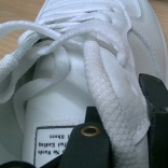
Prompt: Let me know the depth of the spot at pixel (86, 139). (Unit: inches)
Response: About 2.7 inches.

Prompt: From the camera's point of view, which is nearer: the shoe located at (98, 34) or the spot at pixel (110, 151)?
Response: The spot at pixel (110, 151) is nearer.

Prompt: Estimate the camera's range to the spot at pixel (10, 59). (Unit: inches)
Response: Roughly 3.9 inches from the viewpoint.

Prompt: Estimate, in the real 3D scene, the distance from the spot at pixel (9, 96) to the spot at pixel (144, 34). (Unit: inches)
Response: Approximately 3.4 inches.

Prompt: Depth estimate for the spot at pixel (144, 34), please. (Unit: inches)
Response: Approximately 5.6 inches.

